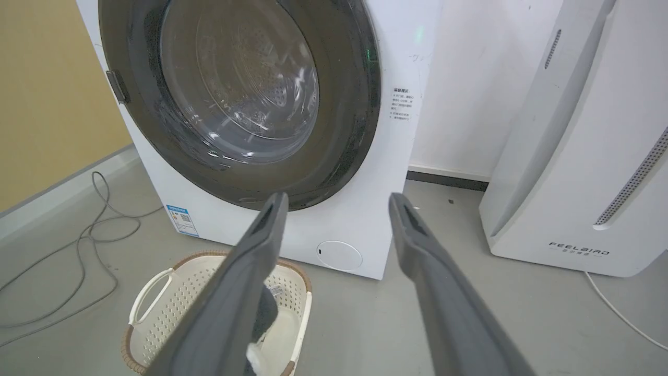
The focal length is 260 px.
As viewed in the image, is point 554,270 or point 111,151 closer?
point 554,270

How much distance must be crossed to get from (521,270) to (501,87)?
53.6cm

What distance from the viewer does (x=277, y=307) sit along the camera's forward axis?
1.859 feet

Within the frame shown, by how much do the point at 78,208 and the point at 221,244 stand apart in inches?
24.83

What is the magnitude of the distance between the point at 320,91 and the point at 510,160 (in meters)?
0.579

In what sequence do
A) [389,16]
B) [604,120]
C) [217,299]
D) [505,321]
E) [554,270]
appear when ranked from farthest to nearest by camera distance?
[554,270], [505,321], [604,120], [389,16], [217,299]

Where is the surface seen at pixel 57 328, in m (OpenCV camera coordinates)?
(-0.643, 0.335, 0.555)

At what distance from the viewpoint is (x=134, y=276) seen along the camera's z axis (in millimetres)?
676

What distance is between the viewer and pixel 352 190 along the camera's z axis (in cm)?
50.0

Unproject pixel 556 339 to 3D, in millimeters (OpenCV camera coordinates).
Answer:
(504, 348, 551)

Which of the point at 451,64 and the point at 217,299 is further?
the point at 451,64

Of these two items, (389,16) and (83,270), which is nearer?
(389,16)

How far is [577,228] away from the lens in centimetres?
59.4

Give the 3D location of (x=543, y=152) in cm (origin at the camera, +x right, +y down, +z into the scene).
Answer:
(46.5, -7.3, 55.5)

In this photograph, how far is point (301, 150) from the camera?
46.0 centimetres

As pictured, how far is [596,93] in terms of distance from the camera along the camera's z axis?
1.400 ft

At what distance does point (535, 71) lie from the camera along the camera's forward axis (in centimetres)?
71.4

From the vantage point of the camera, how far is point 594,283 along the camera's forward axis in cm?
65.9

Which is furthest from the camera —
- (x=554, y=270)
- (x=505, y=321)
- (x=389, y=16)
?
(x=554, y=270)

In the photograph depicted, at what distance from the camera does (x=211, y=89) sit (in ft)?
1.661

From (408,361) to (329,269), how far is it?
28.0 centimetres

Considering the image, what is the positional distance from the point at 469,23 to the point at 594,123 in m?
0.426

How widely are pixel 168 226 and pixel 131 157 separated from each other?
57.5 centimetres
